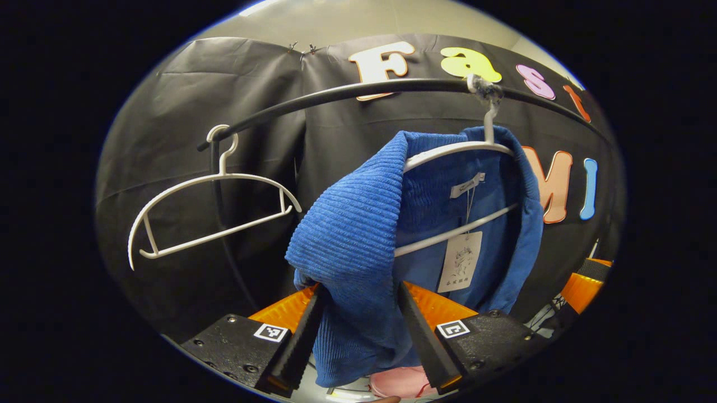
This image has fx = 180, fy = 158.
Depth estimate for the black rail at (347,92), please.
Roughly 145 millimetres.
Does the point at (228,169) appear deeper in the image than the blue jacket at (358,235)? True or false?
True.
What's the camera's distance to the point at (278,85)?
Roughly 462 millimetres.
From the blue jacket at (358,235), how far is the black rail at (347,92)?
Roughly 155 millimetres.
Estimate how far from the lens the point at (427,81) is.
Roughly 125 millimetres.
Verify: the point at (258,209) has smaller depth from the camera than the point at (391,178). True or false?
False.
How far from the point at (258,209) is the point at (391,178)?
Roughly 516 millimetres.
